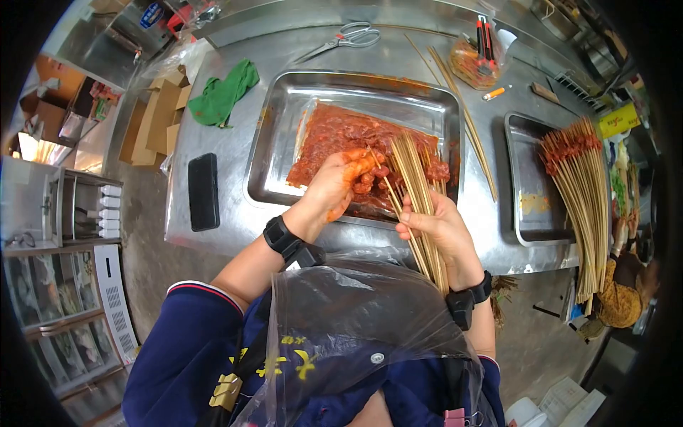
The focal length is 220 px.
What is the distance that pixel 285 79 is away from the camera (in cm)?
40.0

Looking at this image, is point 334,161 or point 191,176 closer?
point 334,161

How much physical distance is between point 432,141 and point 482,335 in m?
0.350

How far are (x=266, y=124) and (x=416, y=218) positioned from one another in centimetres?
32.0

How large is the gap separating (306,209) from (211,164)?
1.003ft

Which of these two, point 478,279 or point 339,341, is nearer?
point 339,341

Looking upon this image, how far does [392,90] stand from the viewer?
0.380 meters

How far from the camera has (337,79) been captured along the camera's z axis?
0.400 metres

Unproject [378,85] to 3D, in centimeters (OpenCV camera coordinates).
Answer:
(8.8, -24.9, 38.0)

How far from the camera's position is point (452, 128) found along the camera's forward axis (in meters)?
0.361

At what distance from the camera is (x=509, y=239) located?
1.148ft

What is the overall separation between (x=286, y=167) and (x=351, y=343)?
13.67 inches

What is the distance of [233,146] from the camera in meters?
0.439

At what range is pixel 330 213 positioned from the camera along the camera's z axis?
0.287 m

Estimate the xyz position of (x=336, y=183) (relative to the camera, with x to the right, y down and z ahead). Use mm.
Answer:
(3, -34, 265)

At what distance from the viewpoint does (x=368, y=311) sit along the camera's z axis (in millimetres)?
191

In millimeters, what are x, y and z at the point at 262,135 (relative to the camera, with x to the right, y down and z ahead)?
(-137, -146, 389)

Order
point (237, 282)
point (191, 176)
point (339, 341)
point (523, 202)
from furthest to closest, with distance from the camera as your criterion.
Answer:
point (191, 176) → point (523, 202) → point (237, 282) → point (339, 341)

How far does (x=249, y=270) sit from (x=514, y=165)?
1.672 feet

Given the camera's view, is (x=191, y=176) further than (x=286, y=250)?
Yes

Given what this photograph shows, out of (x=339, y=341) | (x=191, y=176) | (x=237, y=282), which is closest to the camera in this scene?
(x=339, y=341)

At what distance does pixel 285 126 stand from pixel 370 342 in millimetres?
407

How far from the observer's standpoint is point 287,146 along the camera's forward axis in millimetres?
424
